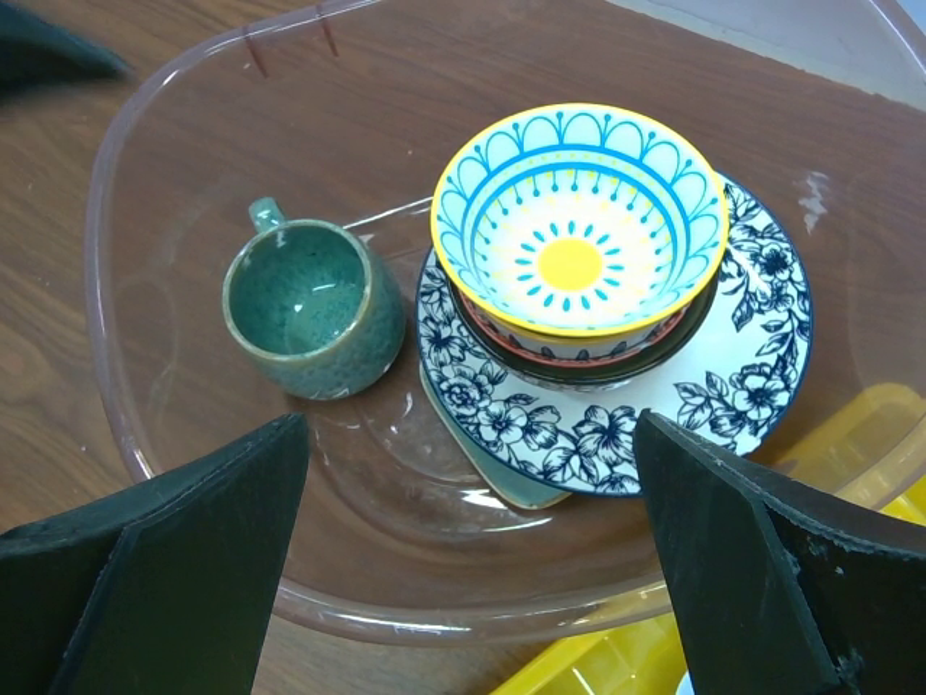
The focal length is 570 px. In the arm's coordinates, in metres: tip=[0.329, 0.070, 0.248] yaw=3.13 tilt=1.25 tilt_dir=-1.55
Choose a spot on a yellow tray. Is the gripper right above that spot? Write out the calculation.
Yellow tray: pixel (631, 659)
Spot straight below the gripper: (504, 517)
Gap right in the picture: about 0.073 m
Gap up in the picture: about -0.081 m
Picture right, in the arm's axes = (cos(yaw), sin(yaw)) = (cos(3.13), sin(3.13)) = (-1.000, 0.012)
Picture up, in the arm's axes = (-sin(yaw), cos(yaw)) = (-0.012, -1.000)
Move = gap right * picture right + gap up * picture up = 0.073 * (-1.000, 0.012) + (-0.081) * (-0.012, -1.000) = (-0.072, 0.082) m
New position = tip + move = (0.329, 0.070) + (-0.072, 0.082) = (0.257, 0.152) m
Length of the move = sqrt((-0.072)^2 + 0.082^2) = 0.109 m
Lined up (within 0.02 m)? 0.109 >= 0.02, so no
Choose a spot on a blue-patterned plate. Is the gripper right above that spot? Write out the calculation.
Blue-patterned plate: pixel (731, 384)
Spot straight below the gripper: (504, 517)
Gap right in the picture: about 0.125 m
Gap up in the picture: about 0.060 m
Picture right, in the arm's axes = (cos(yaw), sin(yaw)) = (cos(3.13), sin(3.13)) = (-1.000, 0.012)
Picture up, in the arm's axes = (-sin(yaw), cos(yaw)) = (-0.012, -1.000)
Move = gap right * picture right + gap up * picture up = 0.125 * (-1.000, 0.012) + 0.060 * (-0.012, -1.000) = (-0.126, -0.058) m
New position = tip + move = (0.329, 0.070) + (-0.126, -0.058) = (0.203, 0.012) m
Length of the move = sqrt((-0.126)^2 + (-0.058)^2) = 0.139 m
Lined up (within 0.02 m)? 0.139 >= 0.02, so no
